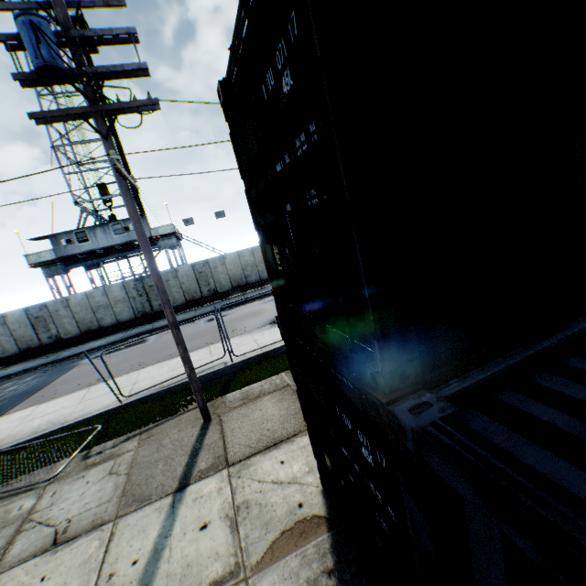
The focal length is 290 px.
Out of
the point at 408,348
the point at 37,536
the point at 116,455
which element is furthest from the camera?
the point at 116,455

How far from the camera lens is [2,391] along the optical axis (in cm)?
1505

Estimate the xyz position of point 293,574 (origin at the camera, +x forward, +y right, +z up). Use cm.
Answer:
(372, 1, -357)

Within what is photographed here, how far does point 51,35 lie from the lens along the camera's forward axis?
5207mm

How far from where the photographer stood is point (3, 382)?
16.7m

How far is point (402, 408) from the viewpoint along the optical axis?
1.71m

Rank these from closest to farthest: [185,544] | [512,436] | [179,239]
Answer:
[512,436], [185,544], [179,239]

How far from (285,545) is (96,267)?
3667cm

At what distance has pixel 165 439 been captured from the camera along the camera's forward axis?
721 cm

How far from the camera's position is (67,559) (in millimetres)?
4699

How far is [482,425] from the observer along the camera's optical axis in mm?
1594

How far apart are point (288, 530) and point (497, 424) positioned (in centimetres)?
402

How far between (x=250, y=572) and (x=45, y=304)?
23.0m

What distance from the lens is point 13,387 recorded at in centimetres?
1520

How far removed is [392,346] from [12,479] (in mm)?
10408

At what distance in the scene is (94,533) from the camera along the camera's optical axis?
16.6ft

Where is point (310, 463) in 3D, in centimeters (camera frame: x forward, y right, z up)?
(536, 33, -312)

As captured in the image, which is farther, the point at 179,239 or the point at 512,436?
the point at 179,239

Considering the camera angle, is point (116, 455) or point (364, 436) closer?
point (364, 436)

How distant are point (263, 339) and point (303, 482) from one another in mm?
7597

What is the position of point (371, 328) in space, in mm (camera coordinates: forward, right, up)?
(1885, 504, -227)

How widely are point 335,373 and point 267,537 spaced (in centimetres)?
330

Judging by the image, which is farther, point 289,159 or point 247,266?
point 247,266
